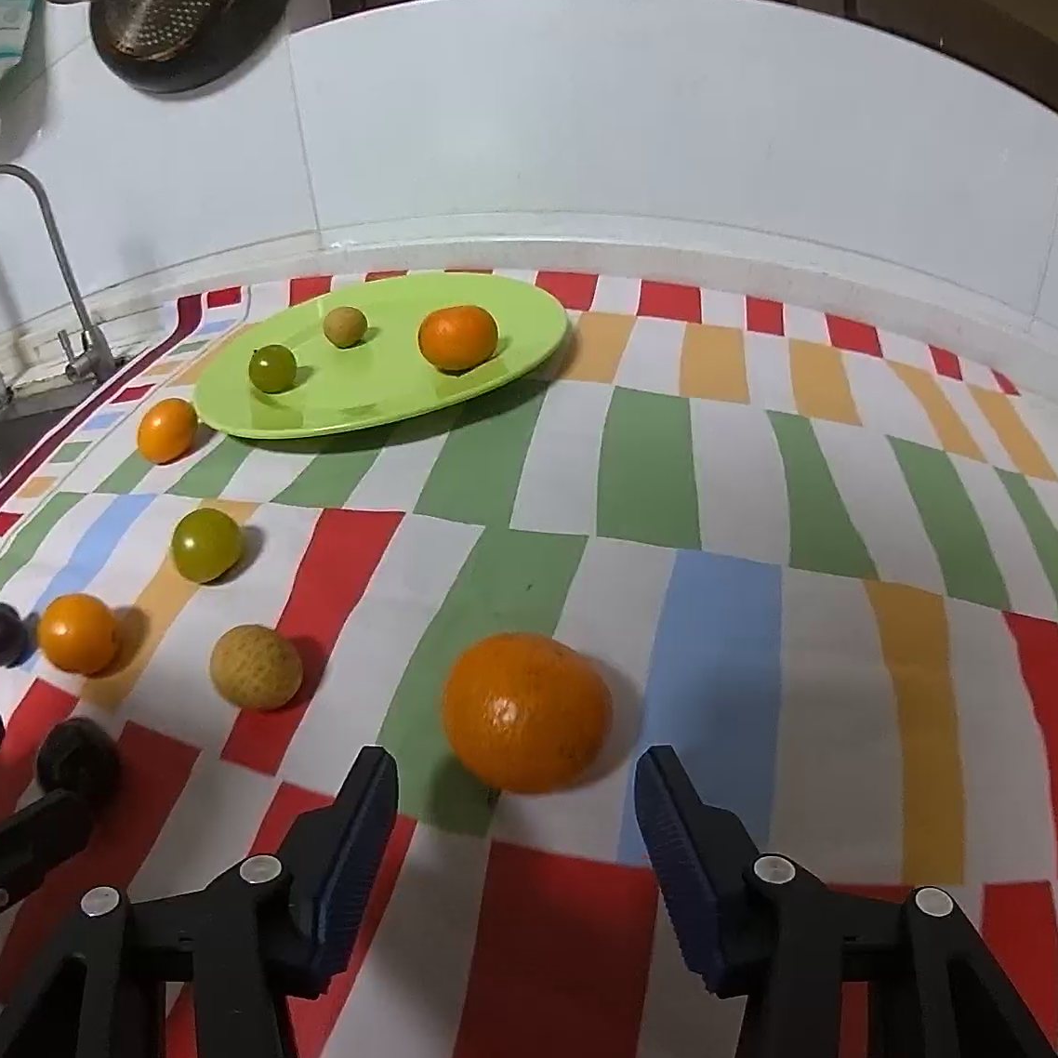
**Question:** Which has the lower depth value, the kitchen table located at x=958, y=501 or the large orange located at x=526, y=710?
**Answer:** The large orange

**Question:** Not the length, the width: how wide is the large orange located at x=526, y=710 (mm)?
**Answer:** 40 mm

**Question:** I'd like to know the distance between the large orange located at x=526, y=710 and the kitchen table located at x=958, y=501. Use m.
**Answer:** 0.235 m

